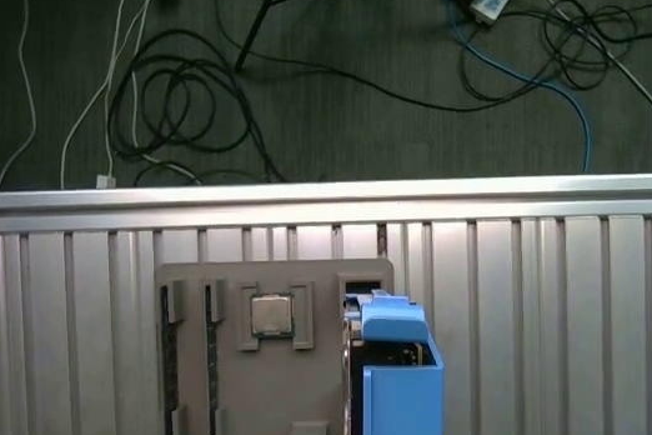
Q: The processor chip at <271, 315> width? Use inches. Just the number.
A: 1.3
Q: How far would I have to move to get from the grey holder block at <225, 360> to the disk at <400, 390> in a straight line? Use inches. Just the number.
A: 13.6
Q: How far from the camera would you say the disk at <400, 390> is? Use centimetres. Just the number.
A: 11.4
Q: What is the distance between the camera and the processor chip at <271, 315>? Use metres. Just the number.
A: 0.420
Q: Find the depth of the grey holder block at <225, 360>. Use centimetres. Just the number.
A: 43.2
